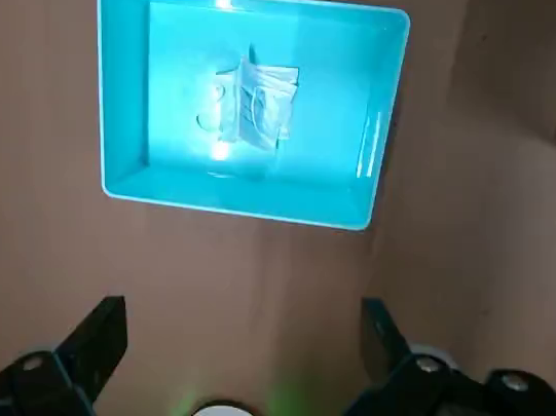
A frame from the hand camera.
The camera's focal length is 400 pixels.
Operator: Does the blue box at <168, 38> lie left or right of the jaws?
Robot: Left, no doubt.
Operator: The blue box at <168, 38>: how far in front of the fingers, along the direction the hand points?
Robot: Around 37cm forward.
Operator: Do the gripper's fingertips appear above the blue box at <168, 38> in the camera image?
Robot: No.
